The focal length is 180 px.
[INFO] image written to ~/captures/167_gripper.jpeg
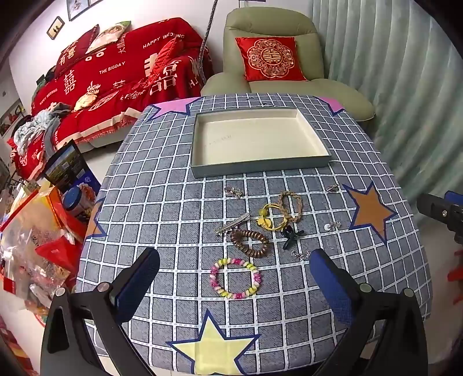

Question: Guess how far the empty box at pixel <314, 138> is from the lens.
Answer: approx. 40 cm

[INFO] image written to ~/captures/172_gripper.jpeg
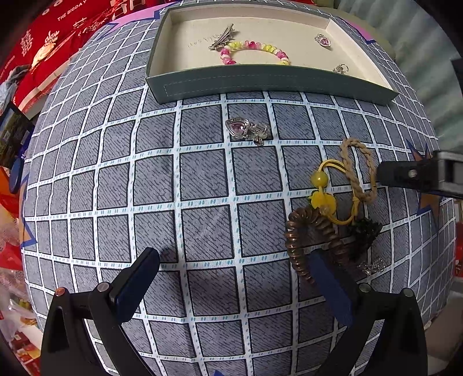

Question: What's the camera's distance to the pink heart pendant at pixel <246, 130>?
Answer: approx. 13 cm

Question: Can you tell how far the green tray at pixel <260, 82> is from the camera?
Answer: approx. 13 cm

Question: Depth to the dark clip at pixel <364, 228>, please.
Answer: approx. 11 cm

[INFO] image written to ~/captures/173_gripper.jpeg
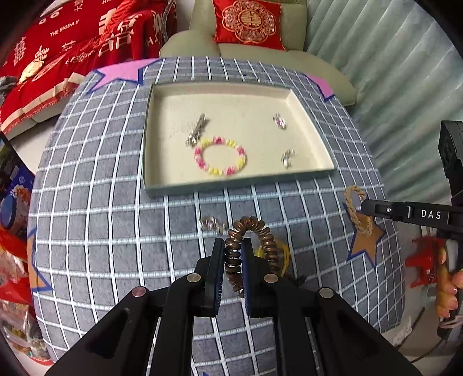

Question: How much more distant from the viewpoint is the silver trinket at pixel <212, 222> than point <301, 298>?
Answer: approx. 16 cm

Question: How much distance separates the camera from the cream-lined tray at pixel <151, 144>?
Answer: approx. 23 cm

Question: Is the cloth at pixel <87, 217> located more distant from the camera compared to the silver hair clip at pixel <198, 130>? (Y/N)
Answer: N

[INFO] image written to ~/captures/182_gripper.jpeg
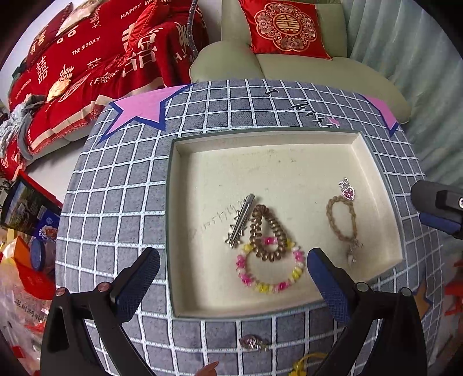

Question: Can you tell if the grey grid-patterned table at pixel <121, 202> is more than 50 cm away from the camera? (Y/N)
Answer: N

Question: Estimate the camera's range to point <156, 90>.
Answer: approx. 32 cm

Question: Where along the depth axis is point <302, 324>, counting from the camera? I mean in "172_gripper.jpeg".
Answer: approx. 11 cm

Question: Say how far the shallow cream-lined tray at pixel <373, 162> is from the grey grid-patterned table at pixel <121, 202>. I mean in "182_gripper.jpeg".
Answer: approx. 37 cm

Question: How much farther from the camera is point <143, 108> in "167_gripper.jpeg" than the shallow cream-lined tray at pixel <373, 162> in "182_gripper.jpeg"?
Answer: 82 cm

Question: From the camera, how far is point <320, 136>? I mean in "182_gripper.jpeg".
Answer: approx. 23 cm

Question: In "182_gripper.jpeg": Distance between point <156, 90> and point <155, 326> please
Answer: approx. 44 cm

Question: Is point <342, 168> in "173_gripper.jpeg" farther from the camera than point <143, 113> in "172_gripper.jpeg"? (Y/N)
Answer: Y

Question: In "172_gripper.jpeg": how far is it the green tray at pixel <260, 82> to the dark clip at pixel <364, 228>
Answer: approx. 15 cm

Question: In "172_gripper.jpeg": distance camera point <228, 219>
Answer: approx. 12 cm

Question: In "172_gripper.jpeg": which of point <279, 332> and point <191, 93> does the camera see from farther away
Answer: point <191, 93>

